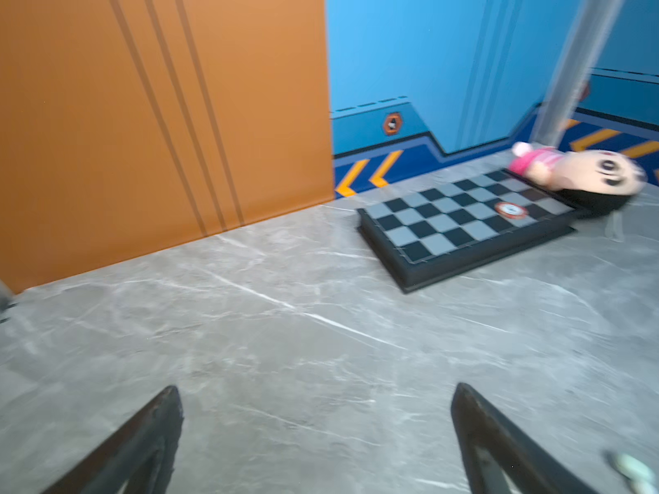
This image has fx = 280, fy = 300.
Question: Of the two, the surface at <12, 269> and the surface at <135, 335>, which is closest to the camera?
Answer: The surface at <135, 335>

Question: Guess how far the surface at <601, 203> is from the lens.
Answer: 0.435 meters

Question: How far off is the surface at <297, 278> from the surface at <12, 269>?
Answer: 0.464 meters

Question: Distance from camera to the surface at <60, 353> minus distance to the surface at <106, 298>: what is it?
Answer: -0.063 meters

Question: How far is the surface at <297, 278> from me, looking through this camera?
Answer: 0.416 meters

